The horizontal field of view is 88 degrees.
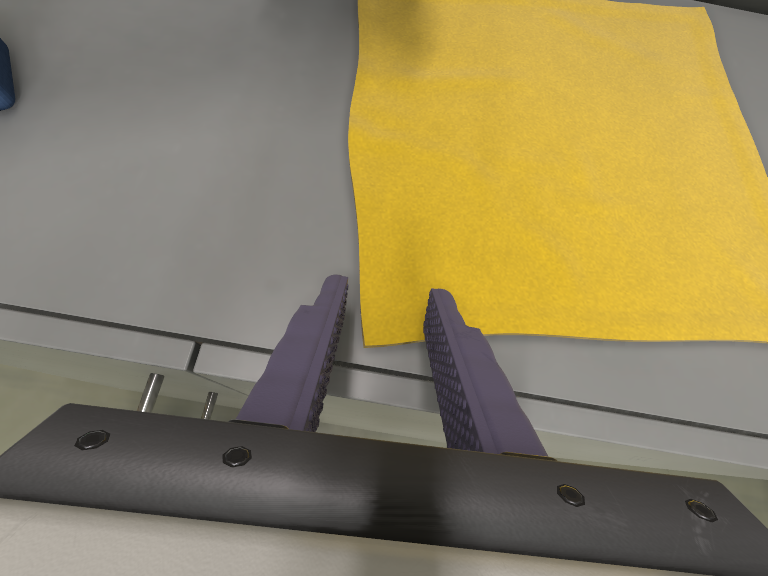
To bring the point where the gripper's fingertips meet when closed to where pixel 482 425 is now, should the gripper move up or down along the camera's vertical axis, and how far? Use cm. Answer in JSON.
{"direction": "down", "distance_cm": 2.8}

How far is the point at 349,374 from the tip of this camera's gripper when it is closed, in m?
0.055

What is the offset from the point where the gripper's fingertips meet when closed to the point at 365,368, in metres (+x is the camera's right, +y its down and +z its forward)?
(-0.013, 0.041, 0.036)

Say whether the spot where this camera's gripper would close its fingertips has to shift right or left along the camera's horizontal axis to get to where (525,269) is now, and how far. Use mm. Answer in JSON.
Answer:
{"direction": "right", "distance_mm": 92}

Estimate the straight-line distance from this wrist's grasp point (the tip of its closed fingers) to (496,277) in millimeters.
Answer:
89

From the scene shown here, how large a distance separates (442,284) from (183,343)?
16.0 centimetres

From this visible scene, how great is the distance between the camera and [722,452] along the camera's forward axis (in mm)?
237

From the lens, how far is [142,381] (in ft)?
1.391

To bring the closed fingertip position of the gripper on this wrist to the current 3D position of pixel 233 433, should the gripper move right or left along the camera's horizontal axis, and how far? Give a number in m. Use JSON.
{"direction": "left", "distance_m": 0.029}

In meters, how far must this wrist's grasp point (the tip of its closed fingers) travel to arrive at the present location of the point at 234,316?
0.097

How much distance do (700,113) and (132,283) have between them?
44.4cm

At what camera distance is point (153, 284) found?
0.792ft

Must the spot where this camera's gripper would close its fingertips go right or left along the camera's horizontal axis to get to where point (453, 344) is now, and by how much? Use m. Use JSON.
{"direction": "right", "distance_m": 0.024}

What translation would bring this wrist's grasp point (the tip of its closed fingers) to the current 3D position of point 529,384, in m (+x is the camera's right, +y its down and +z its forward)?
(0.086, 0.050, 0.032)

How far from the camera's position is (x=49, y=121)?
275mm

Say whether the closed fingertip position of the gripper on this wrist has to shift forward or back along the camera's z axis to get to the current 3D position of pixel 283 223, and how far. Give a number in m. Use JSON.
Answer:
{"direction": "forward", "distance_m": 0.055}

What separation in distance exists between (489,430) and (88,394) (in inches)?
47.30

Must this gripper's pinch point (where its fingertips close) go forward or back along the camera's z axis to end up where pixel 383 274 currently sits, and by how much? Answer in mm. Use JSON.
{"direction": "forward", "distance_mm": 44}

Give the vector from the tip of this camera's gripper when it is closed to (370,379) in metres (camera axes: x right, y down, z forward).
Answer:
(-0.009, 0.046, 0.026)

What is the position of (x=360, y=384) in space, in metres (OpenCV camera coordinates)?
(-0.014, 0.057, 0.233)
